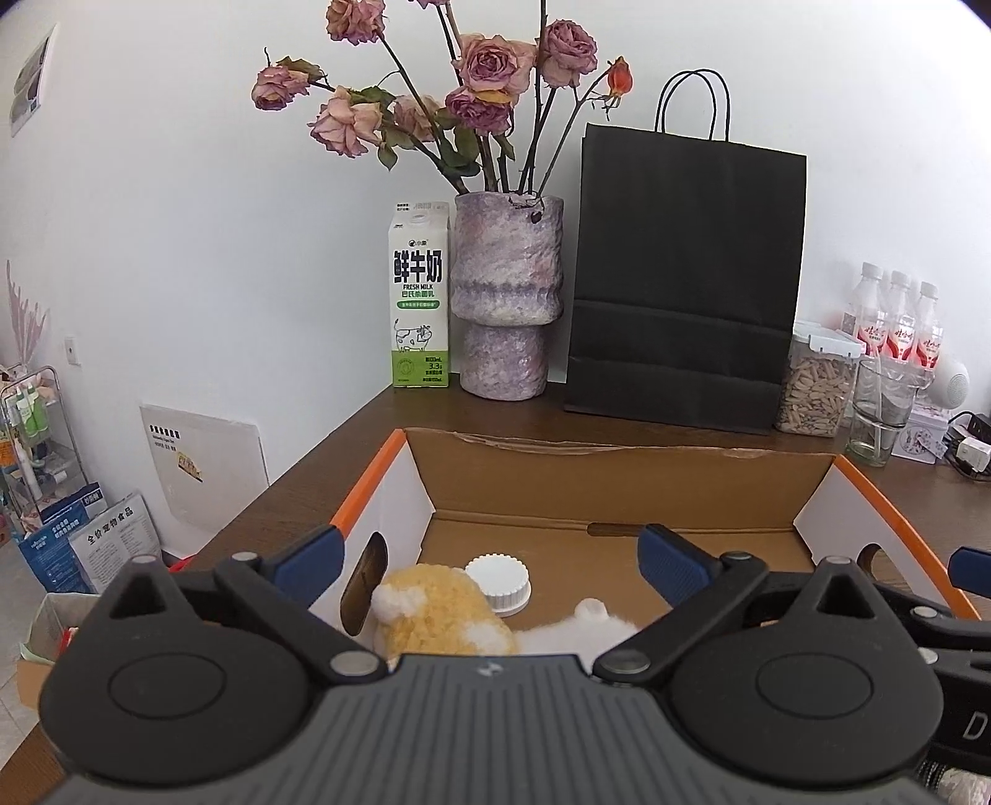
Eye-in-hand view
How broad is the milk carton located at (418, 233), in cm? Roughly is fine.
about 7 centimeters
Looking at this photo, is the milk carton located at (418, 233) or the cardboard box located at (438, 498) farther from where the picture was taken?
the milk carton
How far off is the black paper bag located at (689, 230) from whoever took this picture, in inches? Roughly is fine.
about 17 inches
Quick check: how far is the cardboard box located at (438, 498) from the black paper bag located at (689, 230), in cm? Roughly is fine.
about 38 centimeters
